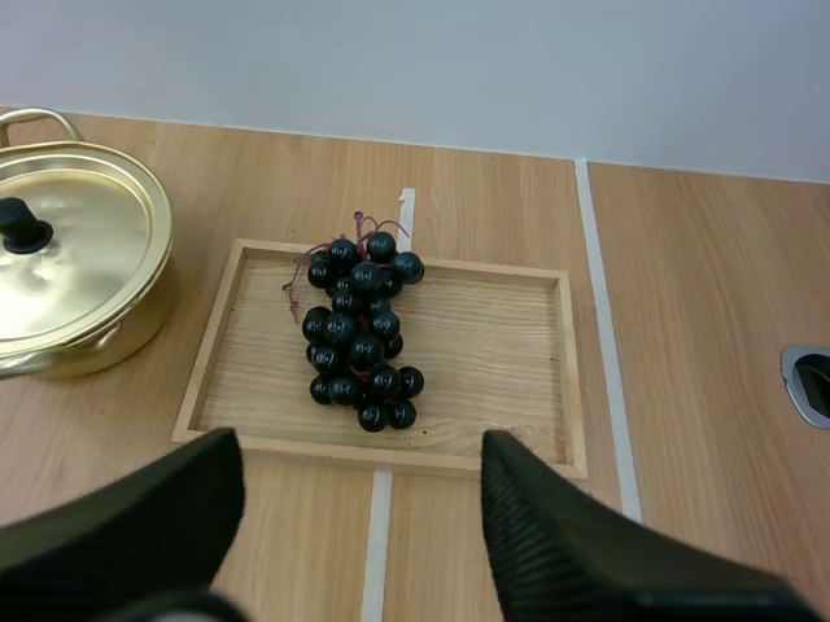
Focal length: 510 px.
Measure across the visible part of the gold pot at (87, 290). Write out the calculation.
Physical span ≈ 16.3 cm
Edge pixels: (87, 143), (87, 372)
Span in pixels = 372 - 143 = 229 px
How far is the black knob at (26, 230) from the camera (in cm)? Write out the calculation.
Physical span ≈ 3.0 cm
Edge pixels: (26, 205), (26, 253)
Span in pixels = 253 - 205 = 48 px
Depth = focal length × physical span / span in pixels = 510 × 3.0 / 48 = 31.9 cm
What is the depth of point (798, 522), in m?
0.331
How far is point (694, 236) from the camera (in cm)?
44.9
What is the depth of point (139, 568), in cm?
8.0
